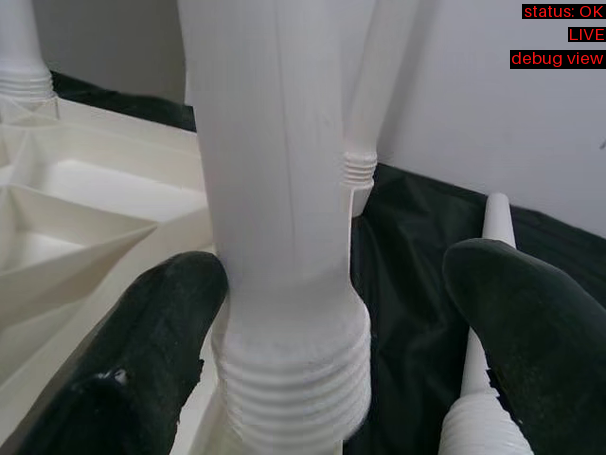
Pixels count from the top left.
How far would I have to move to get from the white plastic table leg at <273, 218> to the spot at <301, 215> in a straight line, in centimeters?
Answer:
0.6 cm
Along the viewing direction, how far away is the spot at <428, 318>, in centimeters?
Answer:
25.1 cm
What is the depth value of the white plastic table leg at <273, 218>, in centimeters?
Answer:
8.6 cm
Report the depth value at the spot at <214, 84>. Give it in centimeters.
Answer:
7.7 cm
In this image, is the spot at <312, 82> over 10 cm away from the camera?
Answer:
nope
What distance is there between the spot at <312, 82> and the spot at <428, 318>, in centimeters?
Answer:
21.2 cm
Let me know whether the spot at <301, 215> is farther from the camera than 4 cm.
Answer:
yep
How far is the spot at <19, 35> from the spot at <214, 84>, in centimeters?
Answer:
37.1 cm
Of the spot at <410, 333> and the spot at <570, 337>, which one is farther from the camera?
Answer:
the spot at <410, 333>
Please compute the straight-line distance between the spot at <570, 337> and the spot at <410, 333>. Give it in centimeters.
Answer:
18.2 cm
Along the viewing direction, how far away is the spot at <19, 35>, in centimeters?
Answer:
33.6 cm
